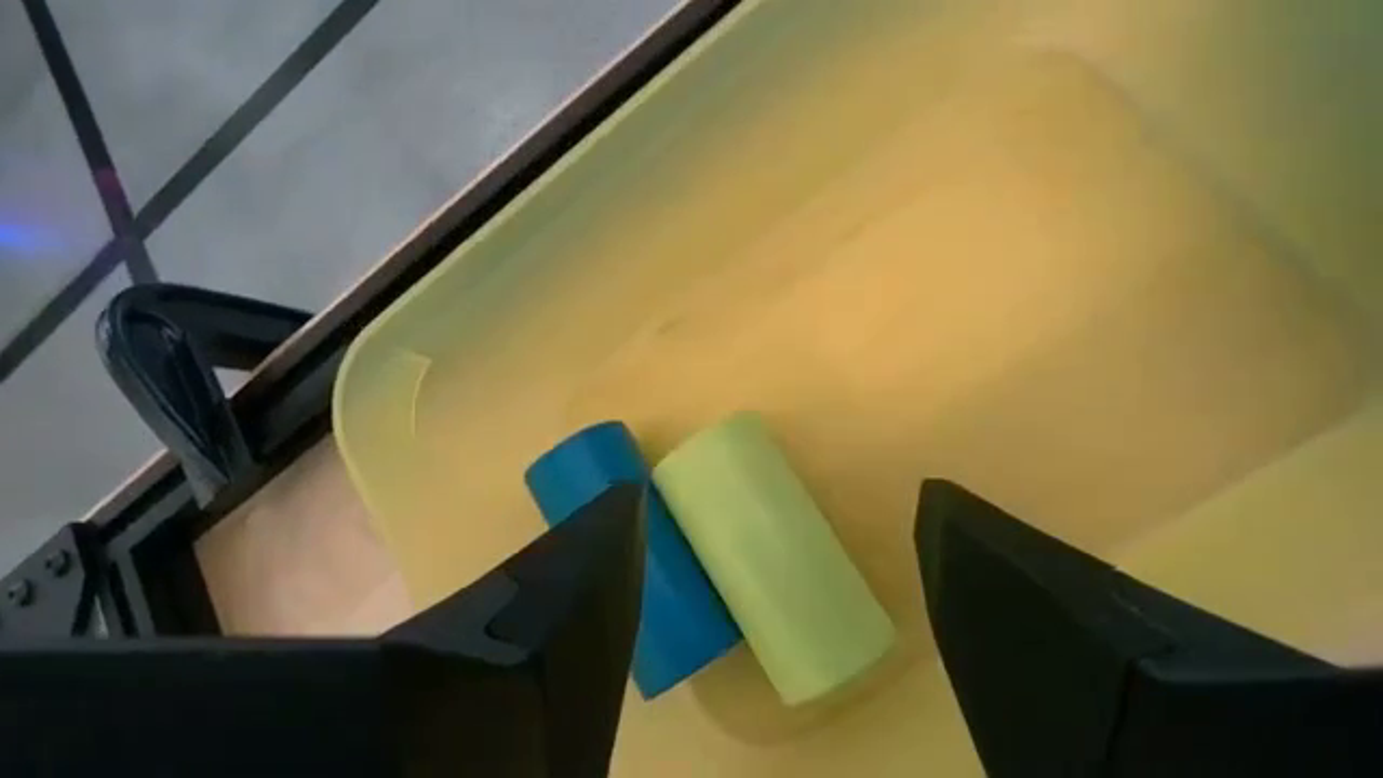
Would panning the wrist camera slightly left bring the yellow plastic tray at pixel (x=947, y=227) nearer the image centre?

No.

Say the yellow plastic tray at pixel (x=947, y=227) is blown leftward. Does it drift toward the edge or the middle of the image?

The middle.

